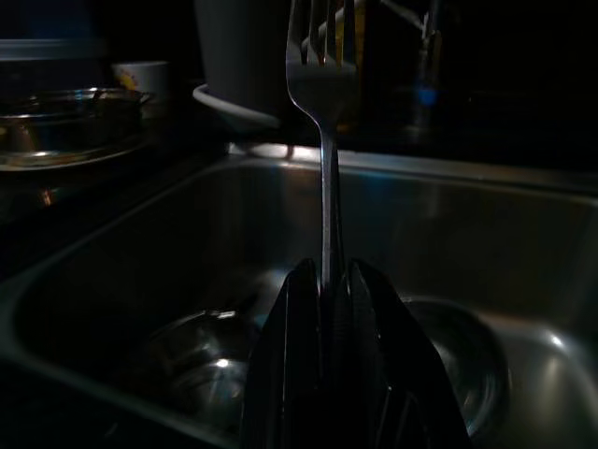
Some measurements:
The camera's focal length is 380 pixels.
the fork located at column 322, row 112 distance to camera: 13.4 cm
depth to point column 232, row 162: 50.5 cm
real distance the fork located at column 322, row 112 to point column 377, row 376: 9.4 cm
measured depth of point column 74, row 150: 39.5 cm
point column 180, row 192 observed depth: 43.3 cm
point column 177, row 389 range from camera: 37.4 cm
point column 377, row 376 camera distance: 6.6 cm
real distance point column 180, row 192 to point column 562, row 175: 42.1 cm
